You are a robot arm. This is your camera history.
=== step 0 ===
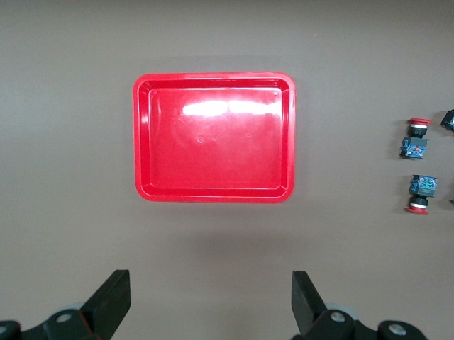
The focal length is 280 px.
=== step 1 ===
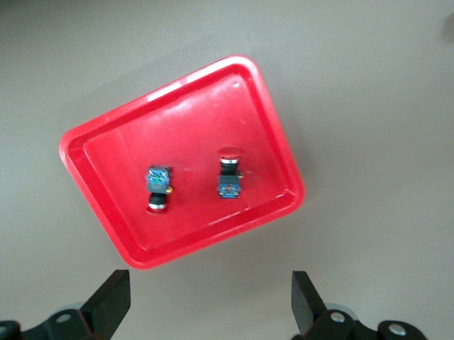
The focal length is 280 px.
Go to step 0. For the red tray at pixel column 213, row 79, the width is thirty-three centimetres.
